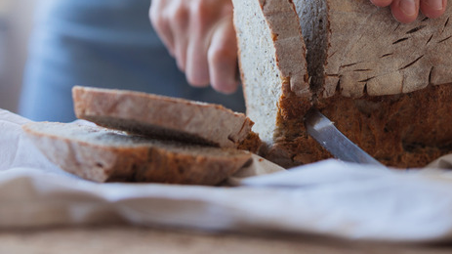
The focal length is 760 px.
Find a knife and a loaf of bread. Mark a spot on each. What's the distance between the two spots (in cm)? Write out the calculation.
Knife: pixel (336, 141), depth ≈ 43.8 cm
Loaf of bread: pixel (384, 53), depth ≈ 46.5 cm
Offset in the image plane ≈ 5.8 cm
Depth offset = 46.5 - 43.8 = 2.7 cm
Distance = sqrt(offset in the image plane^2 + depth offset^2) = sqrt(5.8^2 + 2.7^2) = 6.4 cm
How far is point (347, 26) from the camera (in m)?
0.459
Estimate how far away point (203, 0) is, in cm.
64.3
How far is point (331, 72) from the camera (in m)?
0.457
